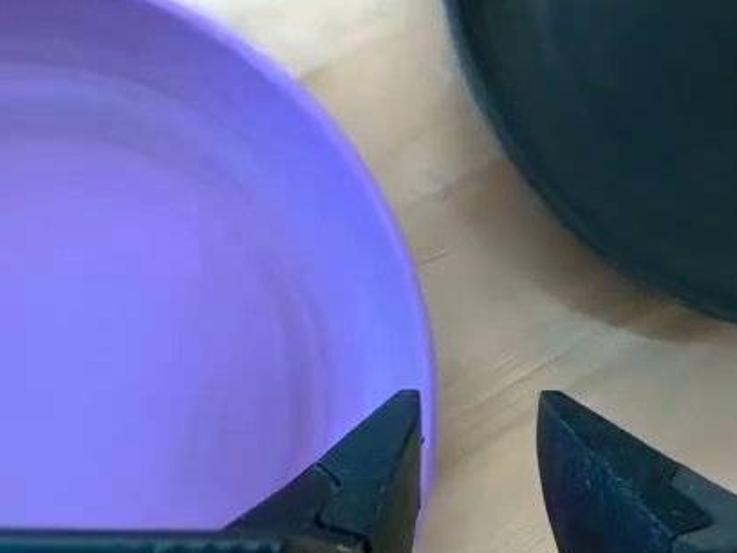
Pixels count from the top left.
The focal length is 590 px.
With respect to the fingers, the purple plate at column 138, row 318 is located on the left.
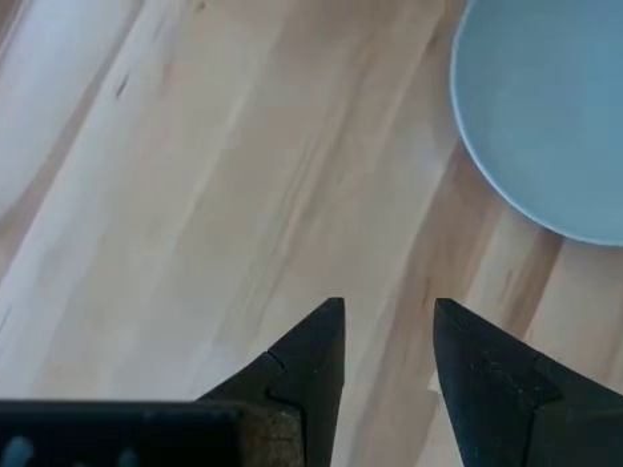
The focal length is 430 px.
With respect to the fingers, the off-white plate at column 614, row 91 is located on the right.
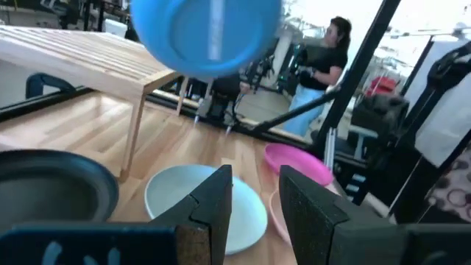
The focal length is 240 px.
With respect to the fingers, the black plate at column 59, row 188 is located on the left.
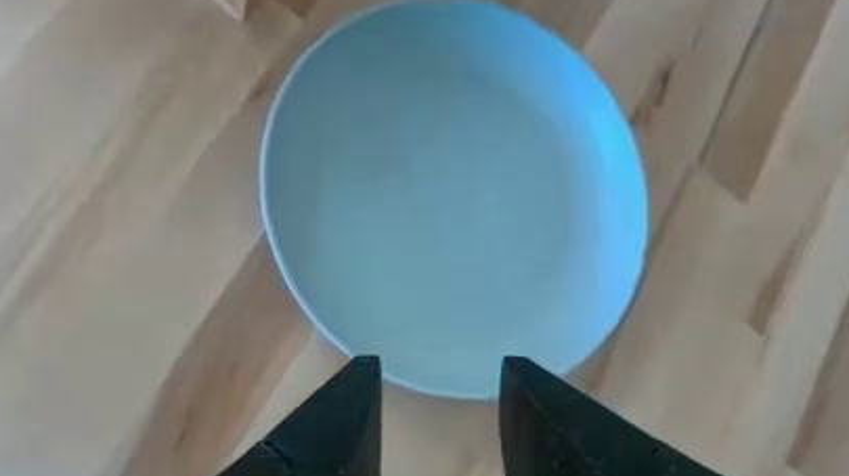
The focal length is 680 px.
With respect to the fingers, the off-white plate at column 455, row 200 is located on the right.
